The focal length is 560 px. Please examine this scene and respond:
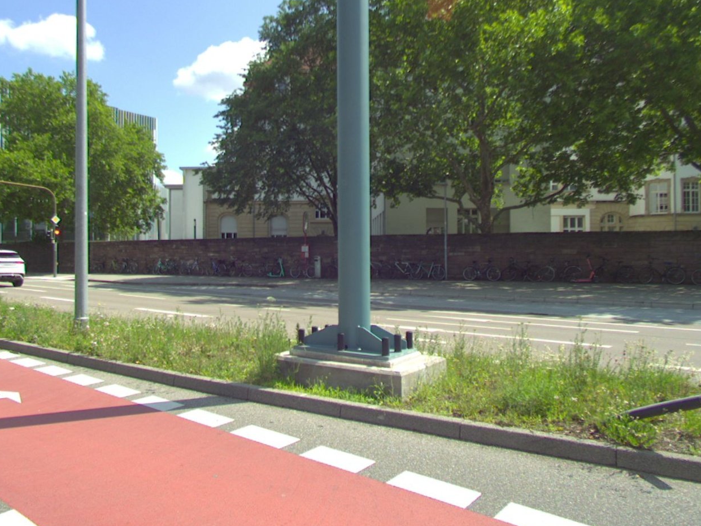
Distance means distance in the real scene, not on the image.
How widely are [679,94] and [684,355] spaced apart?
1324 cm

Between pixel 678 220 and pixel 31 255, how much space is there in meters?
53.4

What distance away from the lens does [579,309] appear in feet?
58.5

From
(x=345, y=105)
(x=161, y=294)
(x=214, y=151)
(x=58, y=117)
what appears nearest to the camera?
(x=345, y=105)

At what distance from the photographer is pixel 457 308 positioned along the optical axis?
60.1 ft

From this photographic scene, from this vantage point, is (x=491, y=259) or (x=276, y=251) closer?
(x=491, y=259)

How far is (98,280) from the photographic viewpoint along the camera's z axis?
32.6 meters

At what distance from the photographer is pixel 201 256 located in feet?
113

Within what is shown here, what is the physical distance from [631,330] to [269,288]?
1689cm

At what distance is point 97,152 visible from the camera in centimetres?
4251

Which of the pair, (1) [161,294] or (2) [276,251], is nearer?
(1) [161,294]

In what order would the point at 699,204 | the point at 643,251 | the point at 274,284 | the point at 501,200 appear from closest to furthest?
the point at 643,251
the point at 274,284
the point at 501,200
the point at 699,204

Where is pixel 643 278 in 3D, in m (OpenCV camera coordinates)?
(12.05, 0.58, 25.13)

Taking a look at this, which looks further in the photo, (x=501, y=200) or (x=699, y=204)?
(x=699, y=204)

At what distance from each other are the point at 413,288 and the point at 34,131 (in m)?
33.9

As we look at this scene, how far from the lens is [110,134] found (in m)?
39.6

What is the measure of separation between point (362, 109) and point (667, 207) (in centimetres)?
5243

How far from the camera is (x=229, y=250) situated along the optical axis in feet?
110

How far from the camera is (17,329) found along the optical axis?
781 cm

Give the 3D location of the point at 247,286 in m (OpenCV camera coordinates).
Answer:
(-5.18, 1.12, 27.72)

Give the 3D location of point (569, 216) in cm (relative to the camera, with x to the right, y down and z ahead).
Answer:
(1963, -420, 5373)

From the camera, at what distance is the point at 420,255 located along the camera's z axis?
2867 cm

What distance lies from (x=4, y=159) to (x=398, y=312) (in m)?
33.2
